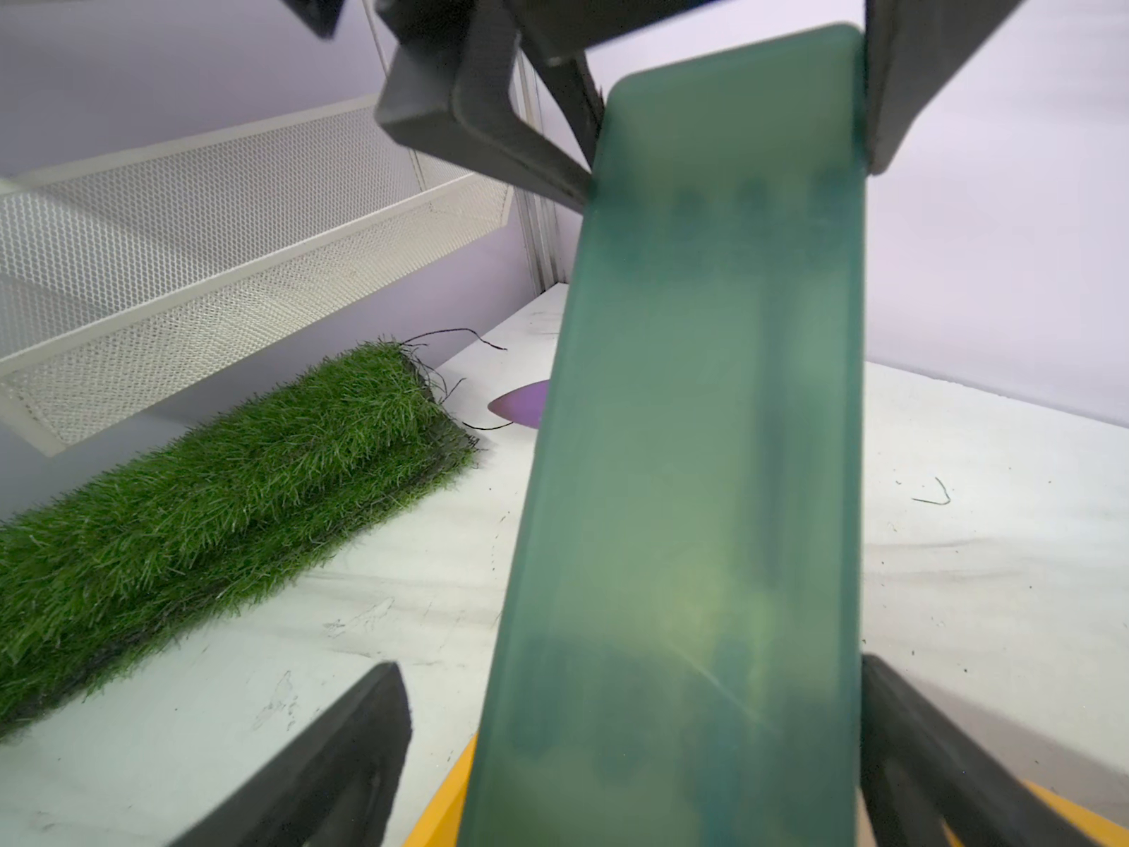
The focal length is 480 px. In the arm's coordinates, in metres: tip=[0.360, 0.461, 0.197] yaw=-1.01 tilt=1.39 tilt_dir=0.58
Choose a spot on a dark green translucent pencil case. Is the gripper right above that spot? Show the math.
Dark green translucent pencil case: pixel (690, 476)
Spot straight below the gripper: (622, 685)
Gap right in the picture ≈ 0.016 m
Gap up in the picture ≈ 0.023 m
Picture right, in the arm's axes = (cos(yaw), sin(yaw)) = (cos(-1.01), sin(-1.01)) = (0.532, -0.847)
Picture up, in the arm's axes = (-sin(yaw), cos(yaw)) = (0.847, 0.532)
Move = gap right × picture right + gap up × picture up = 0.016 × (0.532, -0.847) + 0.023 × (0.847, 0.532) = (0.028, -0.001) m
Goal = tip + move = (0.360, 0.461) + (0.028, -0.001) = (0.388, 0.460) m
Distance to move = √(0.028² + (-0.001)²) = 0.028 m
Lined up (within 0.02 m)? 0.028 ≥ 0.02, so no
